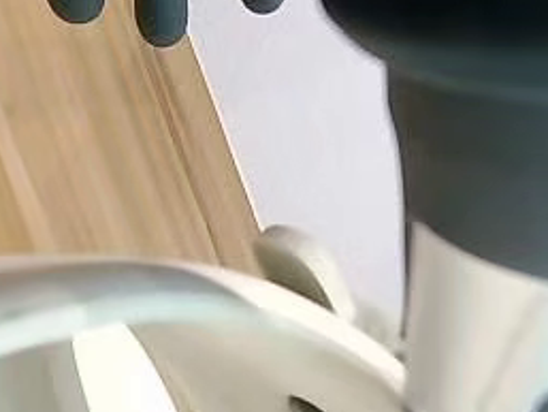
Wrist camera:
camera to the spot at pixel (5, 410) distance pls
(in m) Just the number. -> 0.114
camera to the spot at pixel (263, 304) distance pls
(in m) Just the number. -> 0.094
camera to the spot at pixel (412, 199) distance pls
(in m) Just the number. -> 0.061
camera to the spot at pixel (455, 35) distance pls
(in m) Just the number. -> 0.051
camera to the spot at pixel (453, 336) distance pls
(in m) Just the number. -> 0.065
